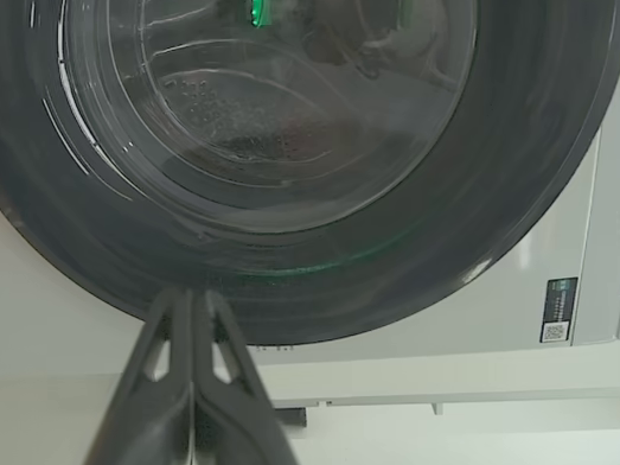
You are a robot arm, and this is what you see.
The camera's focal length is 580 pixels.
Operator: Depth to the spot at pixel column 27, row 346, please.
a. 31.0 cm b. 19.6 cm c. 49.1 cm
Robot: c.
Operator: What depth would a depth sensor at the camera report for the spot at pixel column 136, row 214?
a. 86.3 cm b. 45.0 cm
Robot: b.
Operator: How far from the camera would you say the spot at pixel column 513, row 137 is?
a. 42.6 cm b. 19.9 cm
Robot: a.
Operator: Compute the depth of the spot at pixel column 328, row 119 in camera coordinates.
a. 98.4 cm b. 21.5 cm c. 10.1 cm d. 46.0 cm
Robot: d.
